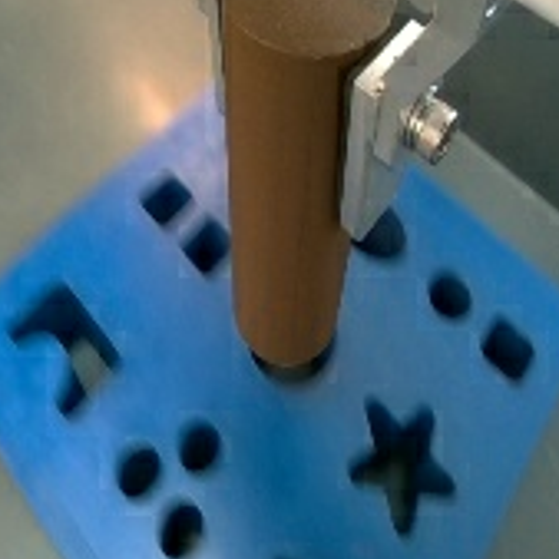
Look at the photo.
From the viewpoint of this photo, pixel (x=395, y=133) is 10.8 centimetres away.
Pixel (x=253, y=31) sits 10.8 centimetres from the camera.
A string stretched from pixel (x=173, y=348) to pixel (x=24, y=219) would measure 15.4 centimetres.
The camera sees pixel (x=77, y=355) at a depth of 28.8 centimetres.
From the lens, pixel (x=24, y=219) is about 32.9 centimetres away.
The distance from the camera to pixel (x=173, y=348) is 24.2 centimetres.
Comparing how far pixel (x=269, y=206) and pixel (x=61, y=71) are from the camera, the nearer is pixel (x=269, y=206).
